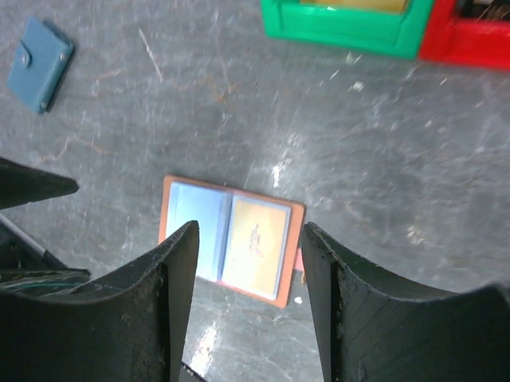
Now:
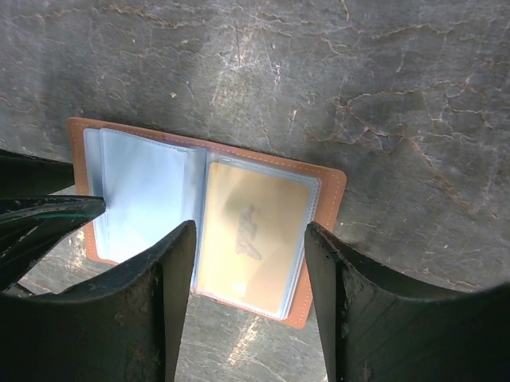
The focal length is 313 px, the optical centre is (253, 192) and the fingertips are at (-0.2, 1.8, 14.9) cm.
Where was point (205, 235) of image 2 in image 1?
[230, 243]
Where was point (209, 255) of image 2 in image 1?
[231, 257]
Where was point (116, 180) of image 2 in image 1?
[181, 212]
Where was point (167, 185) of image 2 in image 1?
[209, 214]
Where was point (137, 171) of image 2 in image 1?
[193, 206]
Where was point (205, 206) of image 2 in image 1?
[230, 226]
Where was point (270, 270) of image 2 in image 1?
[267, 264]
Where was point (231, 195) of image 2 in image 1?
[246, 218]
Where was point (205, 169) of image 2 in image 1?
[231, 203]
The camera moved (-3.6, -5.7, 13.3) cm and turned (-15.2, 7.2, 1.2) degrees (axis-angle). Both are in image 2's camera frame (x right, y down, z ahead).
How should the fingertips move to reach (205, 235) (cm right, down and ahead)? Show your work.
Same point in image 1: (230, 243)
Lens distortion: small
With the camera's turn undone = (230, 243) rotated by (15.2, -7.2, -1.2) degrees = (190, 160)
Disparity in y = 160 - 235 = -75 px
Pixels from centre = 160 - 192 = -32 px
Depth = (focal length * move down - pixels from centre * move ahead) / disparity = (313 * (-5.7) - (-32) * 13.3) / (-75) = (-1784.1 - (-425.6)) / (-75) = -1358.5 / (-75) = 18.1 cm
Right of the camera = (x - centre x) * depth / focal length = (205 - 253) * 18.1 / 313 = -2.8 cm
Down from the camera = (y - centre y) * depth / focal length = (235 - 192) * 18.1 / 313 = 2.5 cm
Offset = (right, down, depth) - fingertips = (-2.8, 2.5, 18.1) - (-0.2, 1.8, 14.9) = (-2.6, 0.7, 3.2) cm
Between the fingers? no
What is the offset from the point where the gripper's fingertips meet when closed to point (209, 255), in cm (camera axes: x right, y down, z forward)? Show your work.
Same point in image 1: (231, 257)
Lens distortion: small
With the camera's turn undone = (231, 257) rotated by (15.2, -7.2, -1.2) degrees = (192, 174)
Disparity in y = 174 - 255 = -81 px
Pixels from centre = 174 - 192 = -18 px
Depth = (focal length * move down - pixels from centre * move ahead) / disparity = (313 * (-5.7) - (-18) * 13.3) / (-81) = (-1784.1 - (-239.4)) / (-81) = -1544.7 / (-81) = 19.1 cm
Right of the camera = (x - centre x) * depth / focal length = (209 - 253) * 19.1 / 313 = -2.7 cm
Down from the camera = (y - centre y) * depth / focal length = (255 - 192) * 19.1 / 313 = 3.8 cm
Offset = (right, down, depth) - fingertips = (-2.7, 3.8, 19.1) - (-0.2, 1.8, 14.9) = (-2.5, 2.0, 4.2) cm
Between the fingers? no
